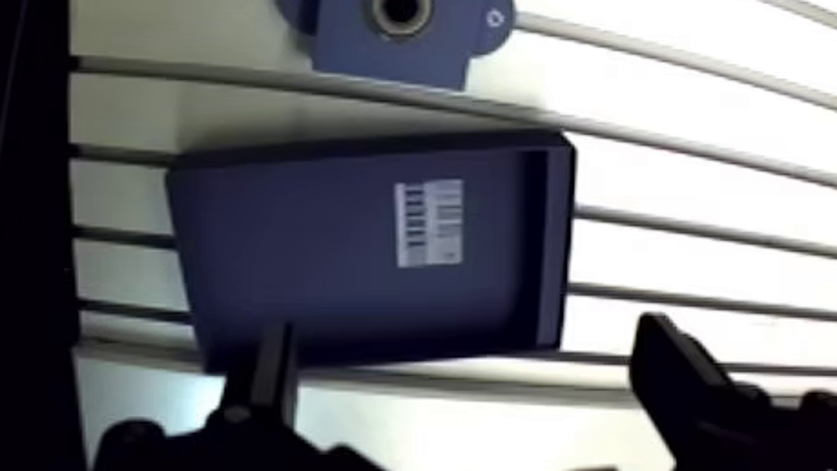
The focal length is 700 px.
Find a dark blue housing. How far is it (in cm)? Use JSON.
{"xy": [340, 17], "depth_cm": 31.3}
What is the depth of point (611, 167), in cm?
37.4
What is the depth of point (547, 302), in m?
0.382
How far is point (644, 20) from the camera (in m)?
0.335
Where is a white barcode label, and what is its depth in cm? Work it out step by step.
Location: (427, 223)
Edges: (396, 223), (464, 223)
Span in the image = 464 - 396 = 68 px
True span ≈ 3.7 cm
Depth = focal length * true span / span in the image = 700 * 3.7 / 68 = 38.1 cm
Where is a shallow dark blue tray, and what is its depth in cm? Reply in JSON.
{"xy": [305, 260], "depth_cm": 39.4}
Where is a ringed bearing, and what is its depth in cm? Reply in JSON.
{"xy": [400, 2], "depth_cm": 31.2}
